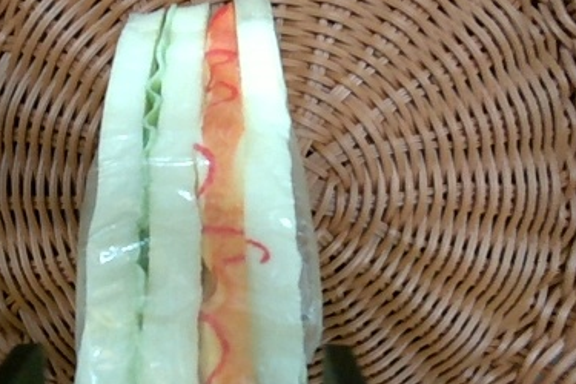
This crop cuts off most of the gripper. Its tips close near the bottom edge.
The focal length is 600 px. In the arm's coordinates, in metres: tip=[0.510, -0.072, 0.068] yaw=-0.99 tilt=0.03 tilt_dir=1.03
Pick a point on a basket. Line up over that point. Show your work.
Basket: pixel (504, 106)
Going straight down, the gripper lands at: (187, 366)
Error right in the image: about 0.106 m
Error up in the image: about 0.069 m
Image right, in the arm's axes = (cos(yaw), sin(yaw)) = (cos(-0.99), sin(-0.99)) = (0.549, -0.836)
Image up, in the arm's axes = (-sin(yaw), cos(yaw)) = (0.836, 0.549)
Move = error right * image right + error up * image up = 0.106 * (0.549, -0.836) + 0.069 * (0.836, 0.549) = (0.116, -0.051) m
New position = tip + move = (0.510, -0.072) + (0.116, -0.051) = (0.626, -0.123) m
Length of the move = sqrt(0.116^2 + (-0.051)^2) = 0.127 m
Lined up before the move (within 0.02 m)? 0.127 >= 0.02, so no
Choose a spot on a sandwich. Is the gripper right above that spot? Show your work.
Sandwich: pixel (198, 291)
Going straight down, the gripper lands at: (187, 366)
Error right in the image: about 0.006 m
Error up in the image: about 0.032 m
Image right, in the arm's axes = (cos(yaw), sin(yaw)) = (cos(-0.99), sin(-0.99)) = (0.549, -0.836)
Image up, in the arm's axes = (-sin(yaw), cos(yaw)) = (0.836, 0.549)
Move = error right * image right + error up * image up = 0.006 * (0.549, -0.836) + 0.032 * (0.836, 0.549) = (0.030, 0.013) m
New position = tip + move = (0.510, -0.072) + (0.030, 0.013) = (0.540, -0.059) m
Length of the move = sqrt(0.030^2 + 0.013^2) = 0.033 m
Lined up (within 0.02 m)? 0.033 >= 0.02, so no
